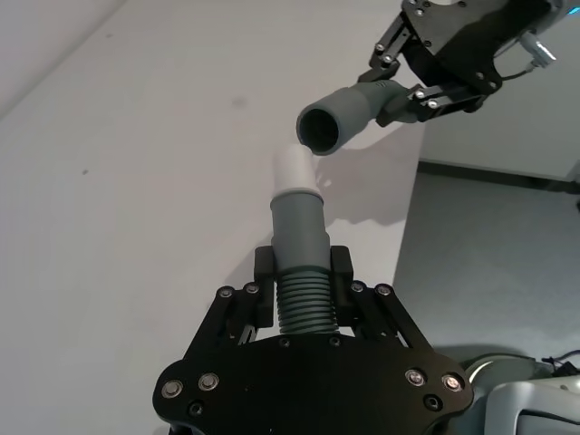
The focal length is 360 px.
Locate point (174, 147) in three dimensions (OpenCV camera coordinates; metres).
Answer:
(-0.121, -0.075, 0.375)

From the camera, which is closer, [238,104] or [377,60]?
[377,60]

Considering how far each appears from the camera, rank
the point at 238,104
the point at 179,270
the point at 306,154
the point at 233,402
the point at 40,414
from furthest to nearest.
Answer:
the point at 238,104 → the point at 179,270 → the point at 40,414 → the point at 306,154 → the point at 233,402

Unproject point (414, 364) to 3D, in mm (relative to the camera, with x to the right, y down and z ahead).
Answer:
(38, 44, 107)

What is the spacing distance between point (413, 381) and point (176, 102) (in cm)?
40.6

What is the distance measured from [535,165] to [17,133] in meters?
1.293

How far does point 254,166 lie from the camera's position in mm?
362

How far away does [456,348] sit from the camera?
891mm

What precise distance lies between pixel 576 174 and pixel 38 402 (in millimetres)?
1402

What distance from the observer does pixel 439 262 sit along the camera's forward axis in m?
1.041

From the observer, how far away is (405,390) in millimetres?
99

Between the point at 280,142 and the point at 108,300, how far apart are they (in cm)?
22.6

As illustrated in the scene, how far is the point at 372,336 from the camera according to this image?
0.131 metres

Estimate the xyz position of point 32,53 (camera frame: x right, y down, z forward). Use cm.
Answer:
(-33.9, -21.8, 46.5)

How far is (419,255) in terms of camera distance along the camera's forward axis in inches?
41.47

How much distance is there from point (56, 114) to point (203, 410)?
1.396 feet

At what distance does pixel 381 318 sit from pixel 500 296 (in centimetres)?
101.5

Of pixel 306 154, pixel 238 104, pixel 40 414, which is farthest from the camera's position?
pixel 238 104

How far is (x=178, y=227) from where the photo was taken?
1.023 feet

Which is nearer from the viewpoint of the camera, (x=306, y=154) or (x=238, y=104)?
(x=306, y=154)

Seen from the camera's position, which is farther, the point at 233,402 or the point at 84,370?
the point at 84,370

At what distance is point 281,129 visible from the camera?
1.312 feet

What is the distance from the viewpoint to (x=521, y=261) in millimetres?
1040
